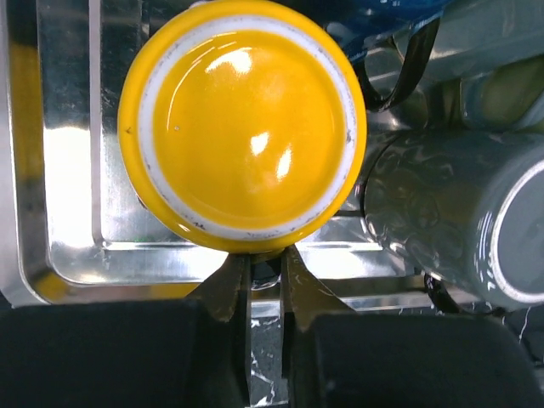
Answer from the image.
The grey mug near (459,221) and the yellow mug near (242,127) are 0.11 m apart.
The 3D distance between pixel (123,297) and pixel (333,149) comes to 0.15 m.
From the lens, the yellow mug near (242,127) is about 0.11 m away.
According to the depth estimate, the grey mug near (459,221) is 0.15 m from the camera.
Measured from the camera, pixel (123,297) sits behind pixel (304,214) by 0.07 m.
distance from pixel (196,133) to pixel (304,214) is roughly 0.04 m
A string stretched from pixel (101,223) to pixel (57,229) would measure 0.02 m.
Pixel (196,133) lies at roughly 0.10 m from the camera.
